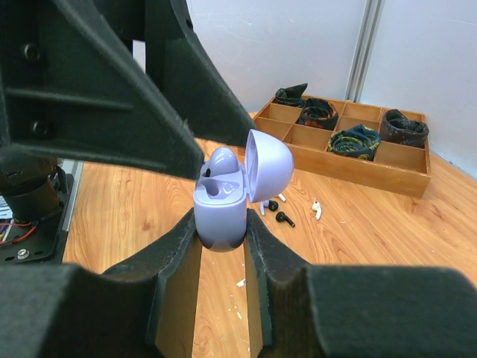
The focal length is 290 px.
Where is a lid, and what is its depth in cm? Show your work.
Pixel: (269, 159)
Edge pixels: (269, 135), (269, 198)
Size in pixels = 198 - 135 = 63 px
True size ≈ 2.4 cm
Depth = focal length × true size / size in pixels = 290 × 2.4 / 63 = 11.0 cm
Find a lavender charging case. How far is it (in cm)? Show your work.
Pixel: (220, 193)
Edge pixels: (198, 234), (274, 138)
Size in pixels = √((274 - 198)² + (234 - 138)²) = 122 px
True size ≈ 4.7 cm
Depth = focal length × true size / size in pixels = 290 × 4.7 / 122 = 11.2 cm
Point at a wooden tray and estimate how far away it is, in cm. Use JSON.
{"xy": [405, 171], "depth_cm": 47.7}
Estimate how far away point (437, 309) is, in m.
0.031
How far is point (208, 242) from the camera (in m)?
0.112
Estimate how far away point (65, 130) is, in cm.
12.2
